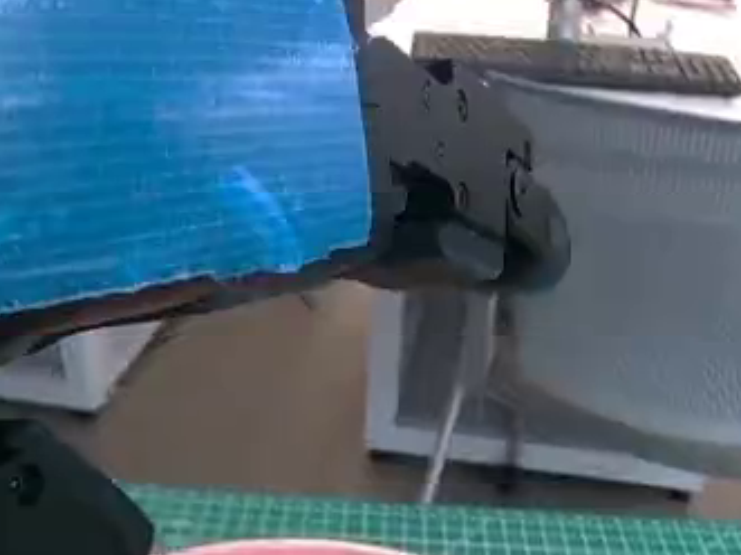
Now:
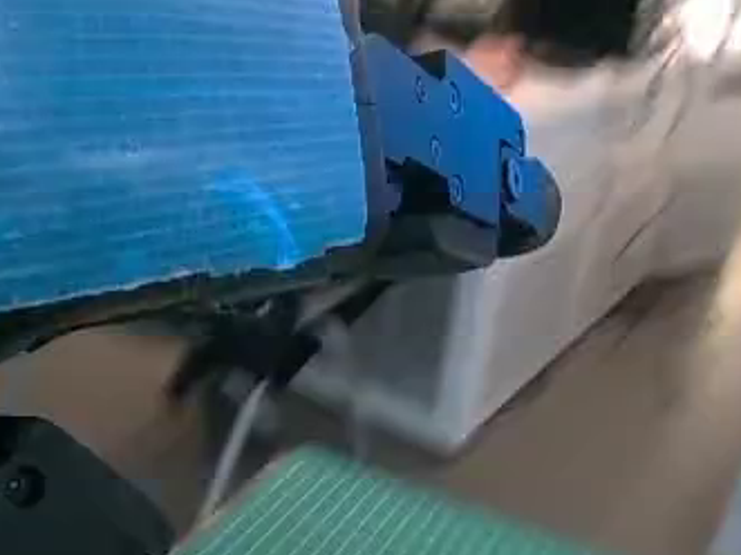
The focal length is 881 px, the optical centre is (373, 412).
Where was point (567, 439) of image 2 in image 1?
[214, 367]
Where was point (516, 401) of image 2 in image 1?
[156, 342]
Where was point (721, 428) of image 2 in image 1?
[362, 320]
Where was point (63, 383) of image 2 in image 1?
out of view
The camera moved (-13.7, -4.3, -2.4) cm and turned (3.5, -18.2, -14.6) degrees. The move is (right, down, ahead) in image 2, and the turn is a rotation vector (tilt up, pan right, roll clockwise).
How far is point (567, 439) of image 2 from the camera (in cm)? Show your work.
Match in image 1: (214, 367)
Lens distortion: small
Without the rotation = (214, 367) rotated by (-3.5, 18.2, 14.6) degrees = (503, 418)
Shift in x = 503 - 567 = -64 px
Pixels from centre = 503 - 373 = 130 px
Depth = (focal length * move right - pixels from centre * move ahead) / shift = (881 * (-13.7) - 130 * (-2.4)) / (-64) = (-12069.7 - (-312)) / (-64) = -11757.7 / (-64) = 183.7 cm
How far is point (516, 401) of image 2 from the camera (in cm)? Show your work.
Match in image 1: (156, 342)
Lens distortion: small
Without the rotation = (156, 342) rotated by (-3.5, 18.2, 14.6) degrees = (455, 381)
Shift in x = 455 - 516 = -61 px
Pixels from centre = 455 - 373 = 82 px
Depth = (focal length * move right - pixels from centre * move ahead) / shift = (881 * (-13.7) - 82 * (-2.4)) / (-61) = (-12069.7 - (-196.8)) / (-61) = -11872.9 / (-61) = 194.6 cm
